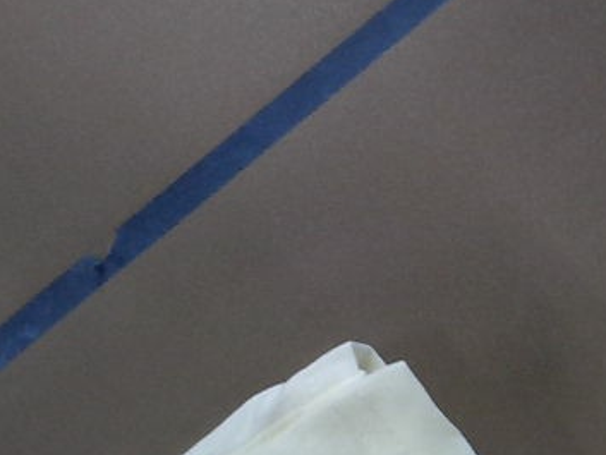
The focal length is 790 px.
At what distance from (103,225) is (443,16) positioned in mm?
110

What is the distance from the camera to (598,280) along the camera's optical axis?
0.198 m

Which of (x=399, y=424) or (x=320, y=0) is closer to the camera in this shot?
(x=399, y=424)

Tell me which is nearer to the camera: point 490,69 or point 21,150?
point 490,69

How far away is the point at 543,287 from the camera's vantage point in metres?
0.201

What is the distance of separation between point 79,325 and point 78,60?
0.076 m

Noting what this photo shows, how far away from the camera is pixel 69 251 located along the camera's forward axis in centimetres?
22.6

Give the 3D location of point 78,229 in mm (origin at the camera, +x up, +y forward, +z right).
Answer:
(-1, 226, -63)

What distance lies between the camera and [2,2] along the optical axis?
0.791ft

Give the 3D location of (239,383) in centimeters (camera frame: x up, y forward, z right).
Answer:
(-4.2, 21.2, -1.7)

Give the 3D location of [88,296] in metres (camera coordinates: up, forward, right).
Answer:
(-0.019, 0.223, -0.060)

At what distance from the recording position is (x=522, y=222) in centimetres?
20.4

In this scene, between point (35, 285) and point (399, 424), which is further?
point (35, 285)

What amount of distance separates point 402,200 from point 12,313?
4.49 inches

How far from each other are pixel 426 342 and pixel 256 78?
3.39 inches

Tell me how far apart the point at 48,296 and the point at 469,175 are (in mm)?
121

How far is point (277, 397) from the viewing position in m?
0.202

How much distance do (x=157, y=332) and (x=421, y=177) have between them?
83 millimetres

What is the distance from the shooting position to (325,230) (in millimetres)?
213

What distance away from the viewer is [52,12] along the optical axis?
0.237 meters

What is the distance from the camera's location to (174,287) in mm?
219
